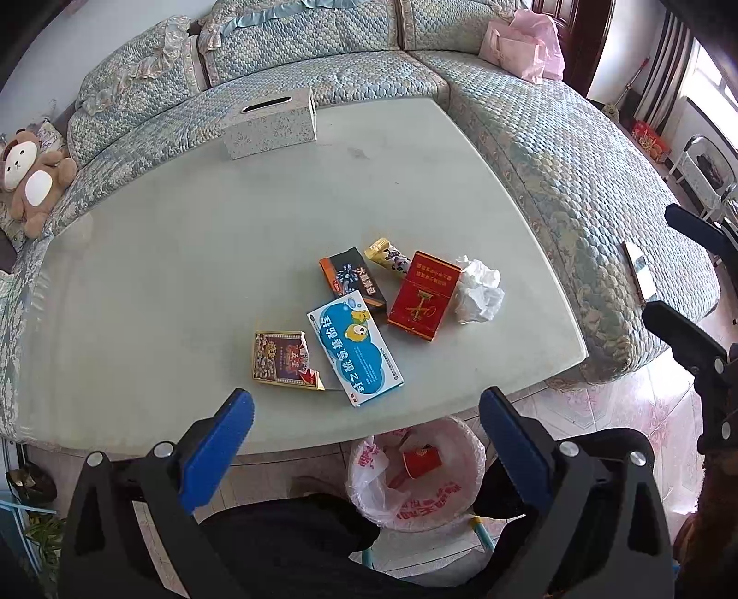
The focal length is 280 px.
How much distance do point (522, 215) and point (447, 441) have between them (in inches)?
19.51

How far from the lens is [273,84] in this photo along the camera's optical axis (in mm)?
771

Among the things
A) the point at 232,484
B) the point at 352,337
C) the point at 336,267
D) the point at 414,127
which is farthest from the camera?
the point at 232,484

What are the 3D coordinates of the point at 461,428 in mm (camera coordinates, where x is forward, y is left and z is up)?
(471, -178, -219)

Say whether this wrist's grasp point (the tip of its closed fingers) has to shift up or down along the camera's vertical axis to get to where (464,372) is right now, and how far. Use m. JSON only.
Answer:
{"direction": "down", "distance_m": 0.037}

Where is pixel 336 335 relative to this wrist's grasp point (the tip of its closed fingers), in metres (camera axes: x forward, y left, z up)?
(0.154, 0.029, 0.009)

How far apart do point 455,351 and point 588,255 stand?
39.4 centimetres

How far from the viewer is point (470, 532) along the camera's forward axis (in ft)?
1.869

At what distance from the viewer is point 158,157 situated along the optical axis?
2.194 ft

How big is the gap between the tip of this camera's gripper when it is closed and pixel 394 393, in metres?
0.186

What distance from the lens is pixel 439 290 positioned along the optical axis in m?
0.297

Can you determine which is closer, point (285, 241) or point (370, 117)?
point (285, 241)

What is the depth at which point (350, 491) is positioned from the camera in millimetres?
434

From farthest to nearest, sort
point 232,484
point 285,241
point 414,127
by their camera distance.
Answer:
point 232,484
point 414,127
point 285,241

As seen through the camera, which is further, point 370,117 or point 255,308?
point 370,117

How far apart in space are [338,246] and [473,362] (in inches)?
9.14

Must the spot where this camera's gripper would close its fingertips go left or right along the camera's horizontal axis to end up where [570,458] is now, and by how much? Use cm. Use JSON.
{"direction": "right", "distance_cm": 5.8}

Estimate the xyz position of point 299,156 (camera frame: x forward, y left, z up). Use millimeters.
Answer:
(469, 125, 292)

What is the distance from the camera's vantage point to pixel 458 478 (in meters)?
0.511

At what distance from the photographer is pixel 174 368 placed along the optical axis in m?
0.322

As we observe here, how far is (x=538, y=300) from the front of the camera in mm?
337

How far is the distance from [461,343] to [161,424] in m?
0.413

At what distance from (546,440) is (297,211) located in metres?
0.426

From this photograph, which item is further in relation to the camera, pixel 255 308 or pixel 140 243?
pixel 140 243

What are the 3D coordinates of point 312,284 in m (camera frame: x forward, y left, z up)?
(0.360, 0.068, 0.033)

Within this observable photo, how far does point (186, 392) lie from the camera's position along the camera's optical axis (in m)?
0.309

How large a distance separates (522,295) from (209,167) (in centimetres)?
63.5
